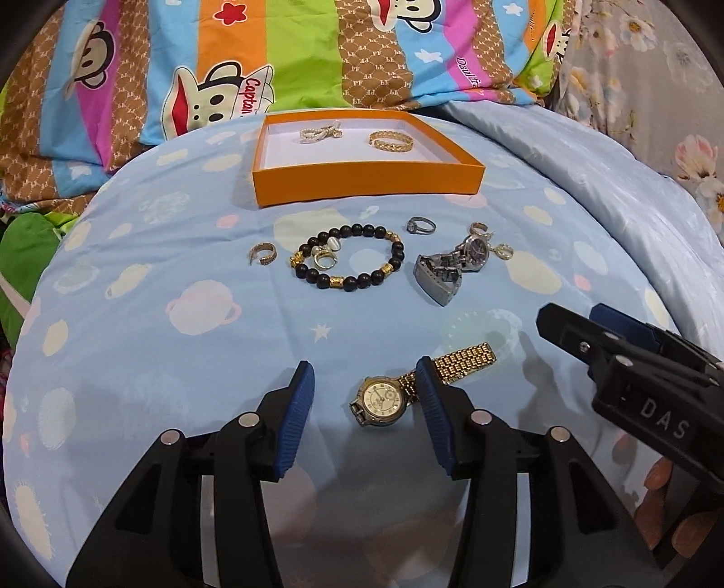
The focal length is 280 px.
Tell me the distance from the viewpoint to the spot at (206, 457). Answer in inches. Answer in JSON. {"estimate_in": 2.4}
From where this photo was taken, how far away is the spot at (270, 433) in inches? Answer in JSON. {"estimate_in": 2.8}
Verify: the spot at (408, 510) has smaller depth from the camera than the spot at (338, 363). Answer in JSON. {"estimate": true}
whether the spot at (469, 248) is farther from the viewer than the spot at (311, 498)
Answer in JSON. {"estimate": true}
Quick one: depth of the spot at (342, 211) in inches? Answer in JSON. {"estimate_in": 8.2}
